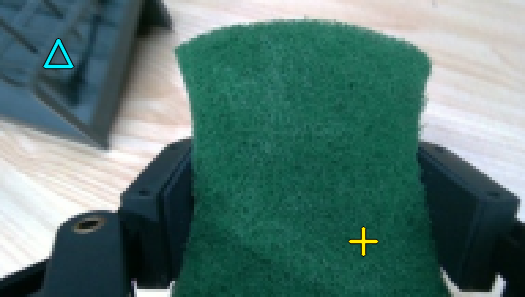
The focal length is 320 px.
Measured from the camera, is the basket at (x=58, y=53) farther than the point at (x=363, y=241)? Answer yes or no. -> Yes
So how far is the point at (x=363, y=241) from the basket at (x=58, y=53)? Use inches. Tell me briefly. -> Just about 6.0 in.
